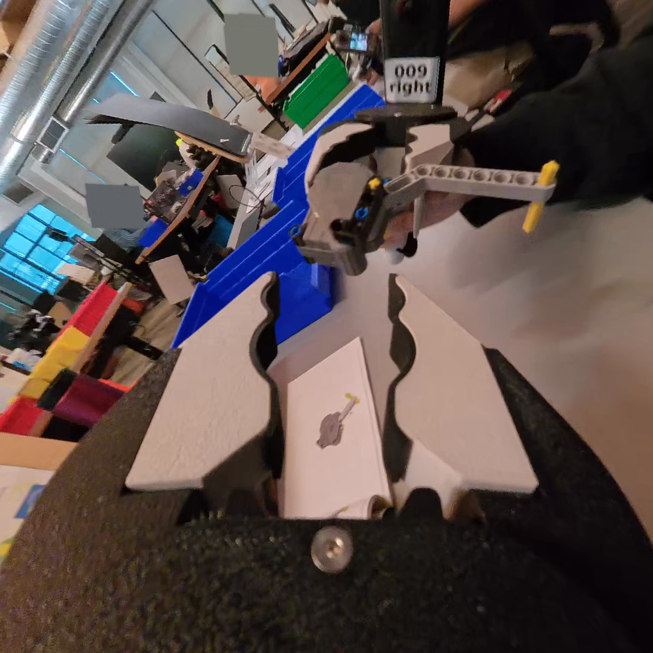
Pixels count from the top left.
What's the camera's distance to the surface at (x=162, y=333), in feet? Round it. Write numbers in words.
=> Thirteen feet.
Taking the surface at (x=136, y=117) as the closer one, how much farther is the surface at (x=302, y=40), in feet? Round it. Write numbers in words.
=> Four feet.
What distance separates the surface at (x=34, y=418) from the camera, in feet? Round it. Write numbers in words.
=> Five feet.
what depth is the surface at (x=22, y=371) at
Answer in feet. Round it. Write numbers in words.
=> Six feet.
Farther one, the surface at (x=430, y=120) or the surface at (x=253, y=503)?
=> The surface at (x=430, y=120).
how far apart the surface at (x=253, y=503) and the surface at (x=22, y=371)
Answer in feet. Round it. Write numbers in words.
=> Eight feet.
